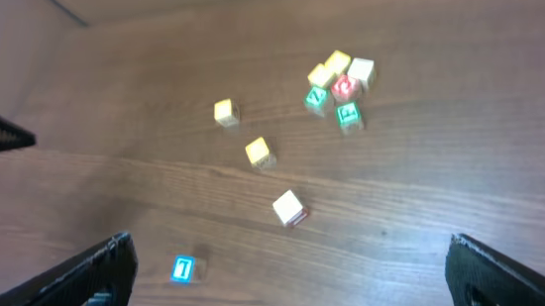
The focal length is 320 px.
the pale yellow block near (260, 150) width estimate: 3.4 cm
the cream-white block near (287, 207) width estimate: 3.5 cm
the blue block near (182, 269) camera depth: 41.8 cm
